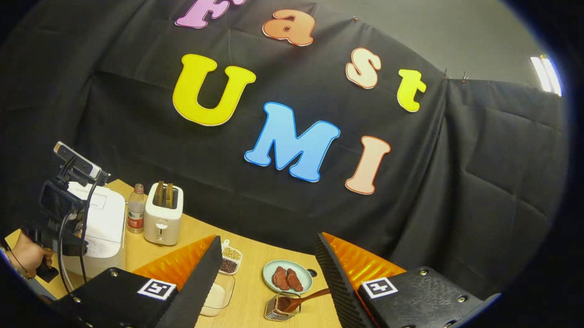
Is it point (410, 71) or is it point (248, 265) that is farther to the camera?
point (410, 71)

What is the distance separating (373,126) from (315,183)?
40.7 cm

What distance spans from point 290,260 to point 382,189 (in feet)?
1.89

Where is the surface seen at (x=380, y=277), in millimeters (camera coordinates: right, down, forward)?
(50, 70, 86)

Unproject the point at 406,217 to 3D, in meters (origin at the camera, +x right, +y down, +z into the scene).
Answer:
(0.596, 0.316, 0.885)

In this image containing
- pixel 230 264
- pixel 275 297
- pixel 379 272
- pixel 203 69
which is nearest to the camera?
pixel 379 272

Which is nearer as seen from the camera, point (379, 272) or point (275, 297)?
point (379, 272)

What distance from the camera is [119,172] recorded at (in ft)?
2.35

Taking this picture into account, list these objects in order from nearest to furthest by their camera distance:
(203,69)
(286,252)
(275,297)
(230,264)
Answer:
(275,297) → (230,264) → (203,69) → (286,252)

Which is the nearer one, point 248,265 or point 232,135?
point 248,265

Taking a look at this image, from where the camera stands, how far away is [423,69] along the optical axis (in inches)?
34.47

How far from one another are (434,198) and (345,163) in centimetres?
50.3

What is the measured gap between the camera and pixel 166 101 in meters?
0.69

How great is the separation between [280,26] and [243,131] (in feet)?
1.88

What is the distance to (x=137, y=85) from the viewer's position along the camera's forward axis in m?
0.63

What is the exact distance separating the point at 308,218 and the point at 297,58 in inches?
32.55

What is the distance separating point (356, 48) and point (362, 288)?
40.94 inches

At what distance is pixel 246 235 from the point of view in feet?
2.99

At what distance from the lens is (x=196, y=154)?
0.78m

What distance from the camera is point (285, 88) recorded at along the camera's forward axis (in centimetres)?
77.6

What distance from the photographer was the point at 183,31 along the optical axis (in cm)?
60.4

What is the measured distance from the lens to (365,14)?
0.78 meters

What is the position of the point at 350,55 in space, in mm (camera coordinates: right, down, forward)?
(291, -571, 793)
